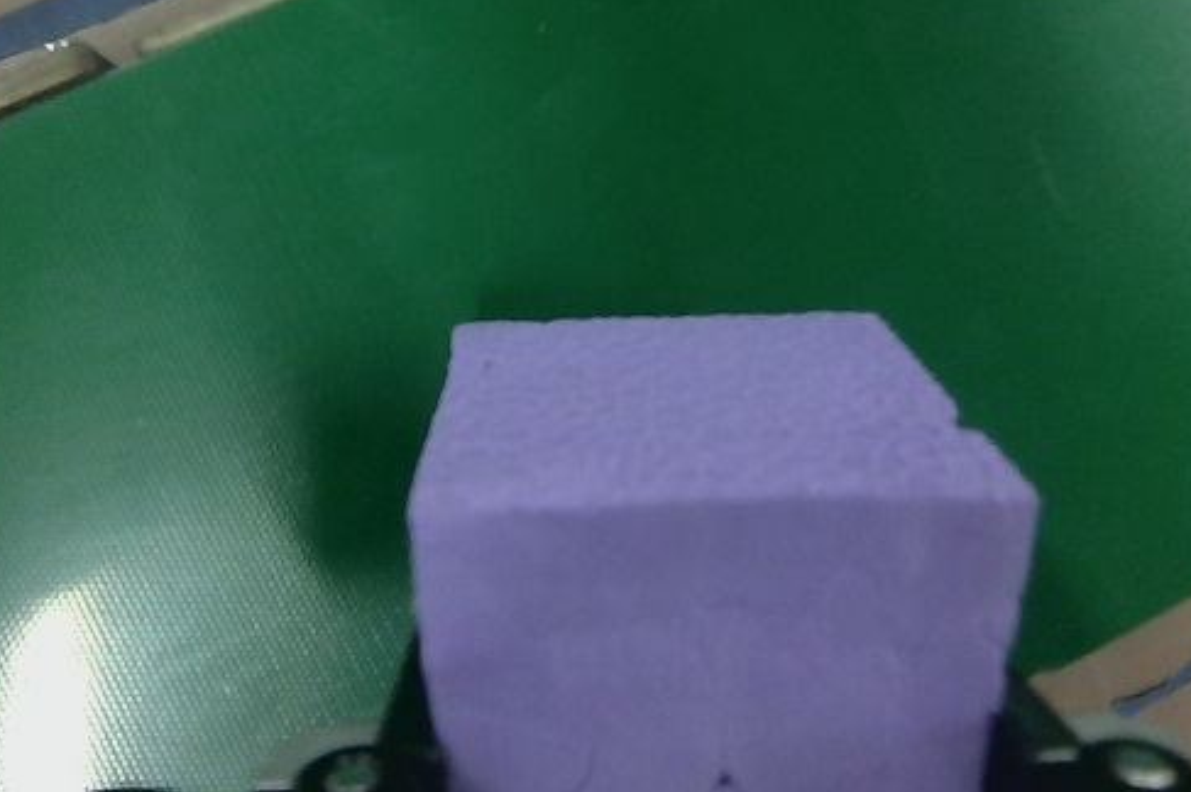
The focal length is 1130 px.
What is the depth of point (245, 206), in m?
0.19
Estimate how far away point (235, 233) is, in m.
0.19
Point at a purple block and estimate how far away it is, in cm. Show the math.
Pixel: (720, 546)
Opposite edges: (416, 573), (1025, 573)
Size in pixels = 1025 − 416 = 609 px
Physical size ≈ 6.8 cm
Depth = focal length × physical size / size in pixels = 1130 × 6.8 / 609 = 12.6 cm
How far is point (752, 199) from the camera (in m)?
0.20
